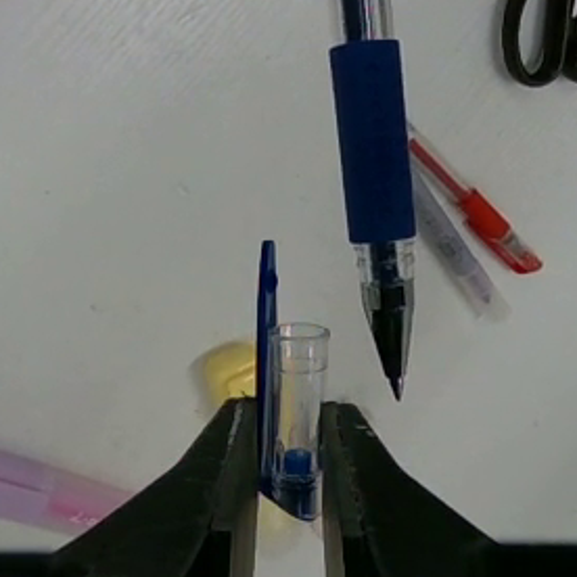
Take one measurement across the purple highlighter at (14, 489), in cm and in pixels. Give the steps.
Actual size: about 2.4 cm
Opposite edges: (5, 520), (26, 456)
Size in pixels = sqrt((26 - 5)^2 + (520 - 456)^2) = 67 px
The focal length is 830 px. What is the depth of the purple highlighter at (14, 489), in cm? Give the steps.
Depth = focal length * actual size / size in pixels = 830 * 2.4 / 67 = 29.7 cm
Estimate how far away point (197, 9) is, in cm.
26.9
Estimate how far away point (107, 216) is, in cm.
28.5
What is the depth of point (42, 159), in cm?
26.6
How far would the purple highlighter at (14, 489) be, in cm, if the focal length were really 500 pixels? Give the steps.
Depth = focal length * actual size / size in pixels = 500 * 2.4 / 67 = 17.9 cm
